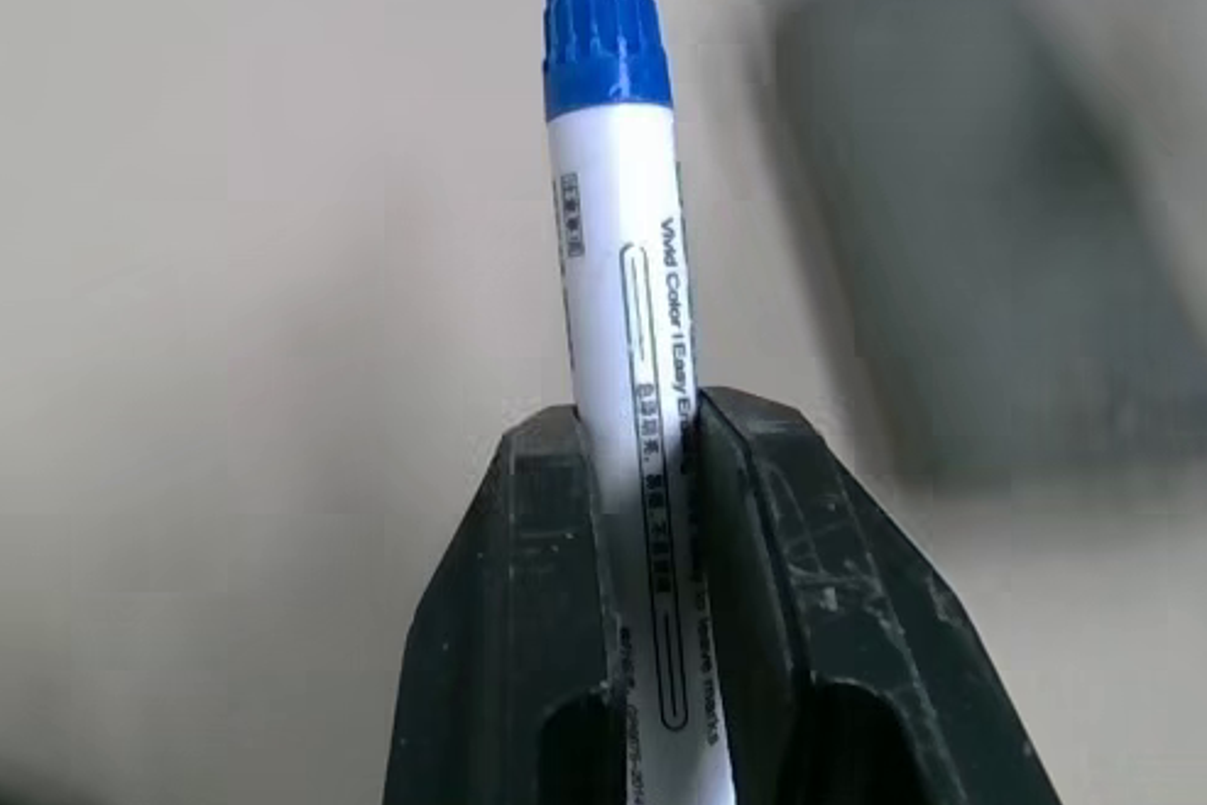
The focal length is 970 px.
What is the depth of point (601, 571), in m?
0.068
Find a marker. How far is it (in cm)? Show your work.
Pixel: (608, 84)
Edge pixels: (572, 359), (694, 347)
Size in the image = √((694 − 572)² + (359 − 347)²) = 123 px
True size ≈ 1.2 cm
Distance from the camera = focal length × true size / size in the image = 970 × 1.2 / 123 = 9.5 cm
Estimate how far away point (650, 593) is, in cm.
9.2
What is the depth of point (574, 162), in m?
0.100
